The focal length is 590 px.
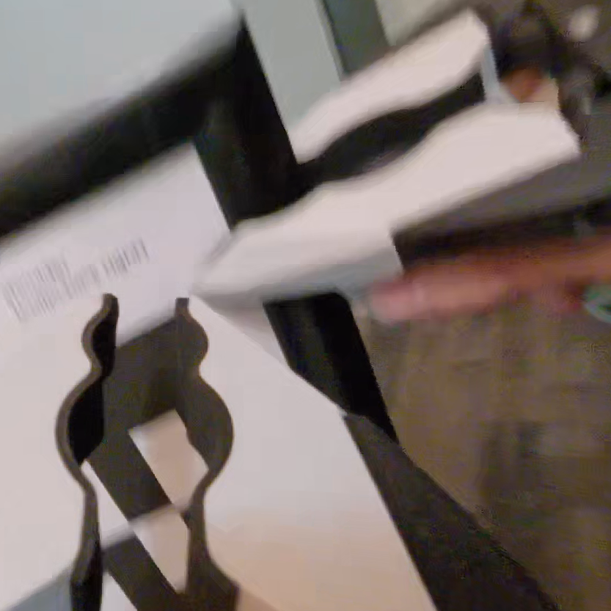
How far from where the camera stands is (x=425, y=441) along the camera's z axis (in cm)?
181.3

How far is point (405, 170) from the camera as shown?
165mm

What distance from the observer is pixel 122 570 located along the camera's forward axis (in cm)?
21.1

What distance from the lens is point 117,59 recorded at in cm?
217.7

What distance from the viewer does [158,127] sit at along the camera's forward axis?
0.535 ft

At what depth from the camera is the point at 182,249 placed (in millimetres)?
180

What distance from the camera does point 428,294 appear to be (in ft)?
0.589
